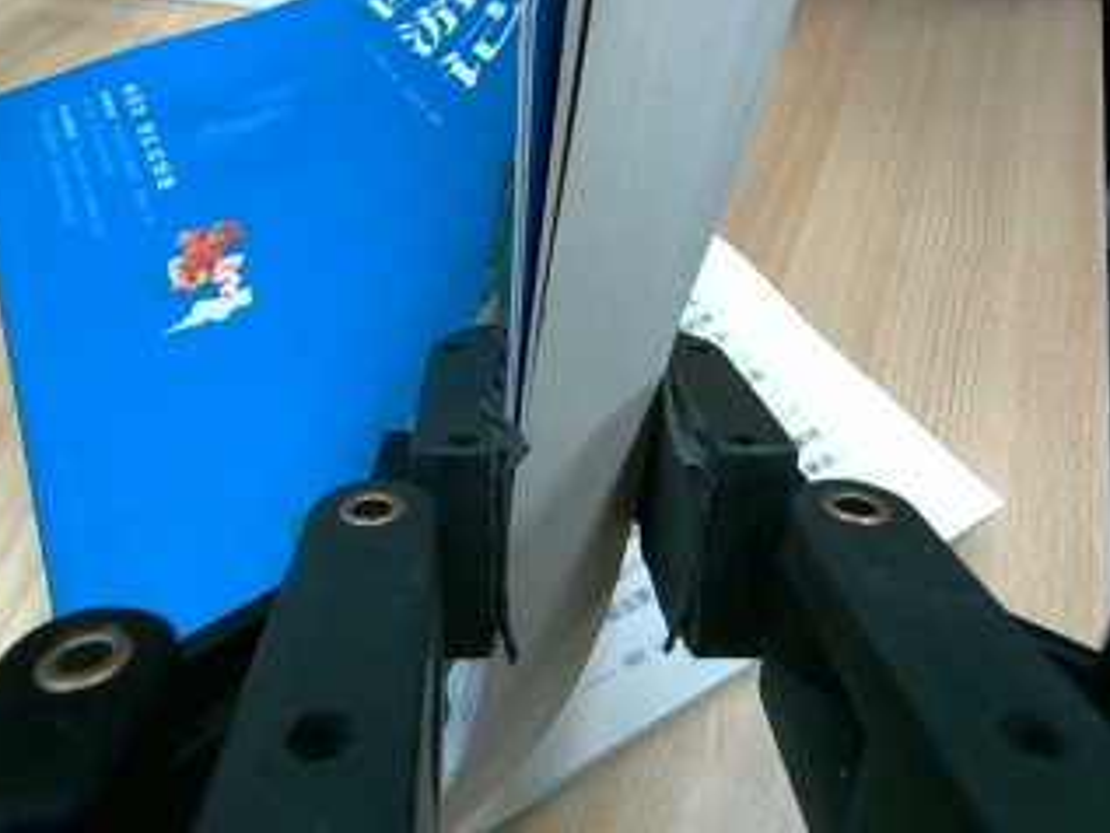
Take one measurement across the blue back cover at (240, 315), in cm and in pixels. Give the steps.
Actual span ≈ 10.9 cm
Endpoints: (11, 356), (480, 273)
Span in pixels = √((480 - 11)² + (356 - 273)²) = 476 px
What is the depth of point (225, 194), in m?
0.192
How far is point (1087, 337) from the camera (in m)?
0.196
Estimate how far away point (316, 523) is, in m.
0.072
